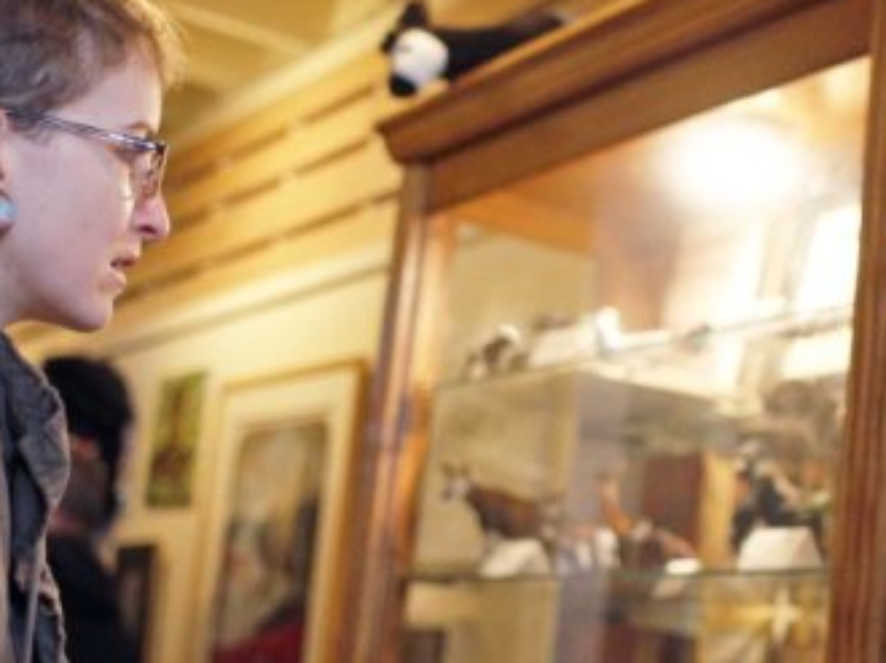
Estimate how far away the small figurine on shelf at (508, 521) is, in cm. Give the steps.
Edges: (447, 467), (553, 566)
True size: about 22.5 cm
Size in pixels = sqrt((553 - 447)^2 + (566 - 467)^2) = 145 px
Focal length: about 1860 px
Distance from the camera = focal length * true size / size in pixels = 1860 * 22.5 / 145 = 288.6 cm
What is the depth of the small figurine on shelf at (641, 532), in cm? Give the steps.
Edges: (600, 481), (694, 560)
True size: about 17.9 cm
Size in pixels = sqrt((694 - 600)^2 + (560 - 481)^2) = 123 px
Distance from the camera = focal length * true size / size in pixels = 1860 * 17.9 / 123 = 270.7 cm
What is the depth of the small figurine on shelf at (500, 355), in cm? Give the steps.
Edges: (466, 353), (529, 353)
True size: about 10.2 cm
Size in pixels = 529 - 466 = 63 px
Distance from the camera = focal length * true size / size in pixels = 1860 * 10.2 / 63 = 301.1 cm
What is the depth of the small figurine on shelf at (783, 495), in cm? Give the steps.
Edges: (746, 442), (746, 542)
True size: about 13.1 cm
Size in pixels = 542 - 442 = 100 px
Distance from the camera = focal length * true size / size in pixels = 1860 * 13.1 / 100 = 243.7 cm
